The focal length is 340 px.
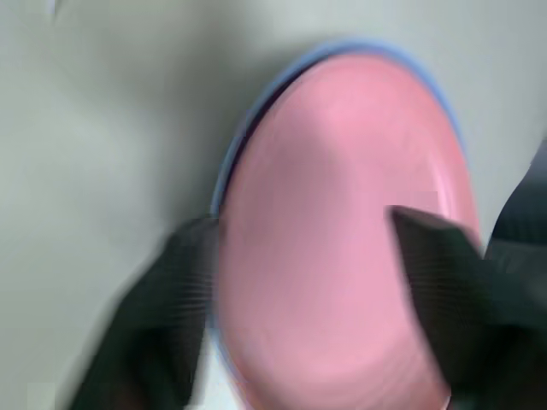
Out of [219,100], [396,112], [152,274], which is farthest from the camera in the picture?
[396,112]

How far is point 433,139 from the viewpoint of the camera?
0.688 feet

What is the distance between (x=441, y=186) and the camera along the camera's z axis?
22.4cm

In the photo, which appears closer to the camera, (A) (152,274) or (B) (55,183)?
(A) (152,274)

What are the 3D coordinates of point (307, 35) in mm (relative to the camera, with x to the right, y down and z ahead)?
(19, -86, 169)

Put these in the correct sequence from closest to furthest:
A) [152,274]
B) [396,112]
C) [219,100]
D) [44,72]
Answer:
1. [152,274]
2. [44,72]
3. [219,100]
4. [396,112]

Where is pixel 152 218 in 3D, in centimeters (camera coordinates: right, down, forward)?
(-4.4, 0.5, 12.8)

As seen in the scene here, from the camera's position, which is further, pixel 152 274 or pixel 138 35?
pixel 138 35

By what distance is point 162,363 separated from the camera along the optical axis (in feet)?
0.208

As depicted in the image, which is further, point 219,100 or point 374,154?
point 374,154

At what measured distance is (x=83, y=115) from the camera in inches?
4.47

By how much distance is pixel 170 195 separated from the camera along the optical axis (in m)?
0.131

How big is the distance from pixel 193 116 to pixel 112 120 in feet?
0.102

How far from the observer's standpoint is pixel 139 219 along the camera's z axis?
0.412 feet

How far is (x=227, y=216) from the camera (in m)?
0.129

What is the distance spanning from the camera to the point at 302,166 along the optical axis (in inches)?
6.09

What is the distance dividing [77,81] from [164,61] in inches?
1.28

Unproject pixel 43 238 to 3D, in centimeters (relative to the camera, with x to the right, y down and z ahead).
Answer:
(-7.4, 1.1, 10.8)

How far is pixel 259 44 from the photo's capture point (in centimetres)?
15.3

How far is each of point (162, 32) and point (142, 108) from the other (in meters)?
0.031

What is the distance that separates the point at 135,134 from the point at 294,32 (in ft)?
0.310

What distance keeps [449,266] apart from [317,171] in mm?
97

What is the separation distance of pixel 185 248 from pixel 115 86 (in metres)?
0.076
